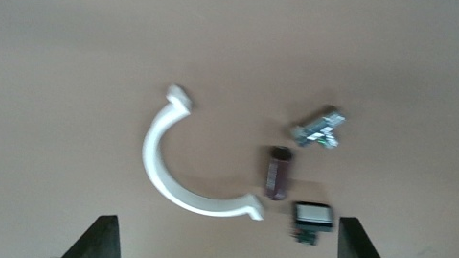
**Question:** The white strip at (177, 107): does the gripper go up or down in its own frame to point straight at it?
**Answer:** Up.

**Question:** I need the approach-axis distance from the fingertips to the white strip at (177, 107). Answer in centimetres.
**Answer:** Approx. 25 cm.

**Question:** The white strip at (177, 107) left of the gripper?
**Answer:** Yep.

